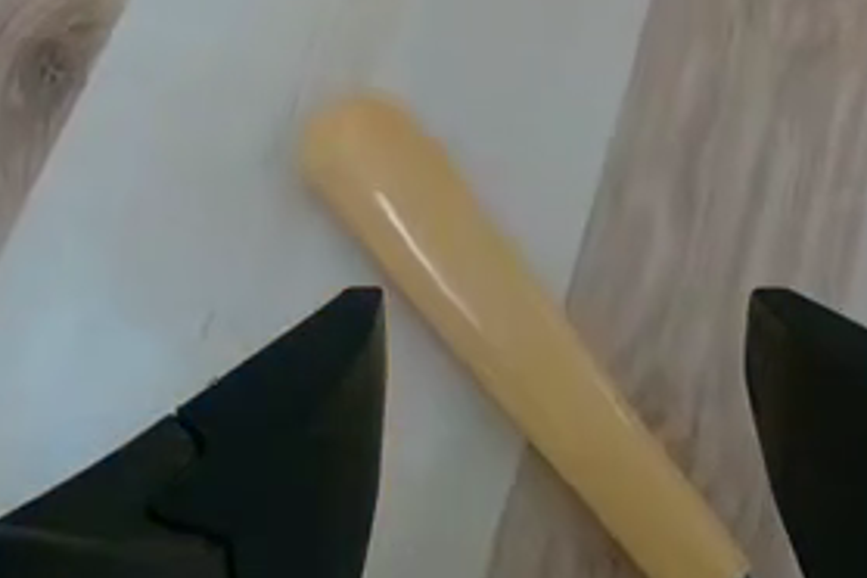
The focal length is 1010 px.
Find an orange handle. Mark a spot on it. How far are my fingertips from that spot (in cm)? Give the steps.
Where the fingertips would meet: at (569, 335), depth: about 11.0 cm
Orange handle: at (380, 169), depth: about 16.5 cm
Forward = object depth - fingertip depth = 16.5 - 11.0 = 5.5 cm
Right of the fingertips: about -2.6 cm
Down from the fingertips: about -1.7 cm
Total distance = sqrt(forward^2 + right^2 + down^2) = sqrt(5.5^2 + (-2.6)^2 + (-1.7)^2) = 6.3 cm
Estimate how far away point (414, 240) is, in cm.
16.1
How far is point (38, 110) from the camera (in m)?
0.165
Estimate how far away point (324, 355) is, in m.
0.087
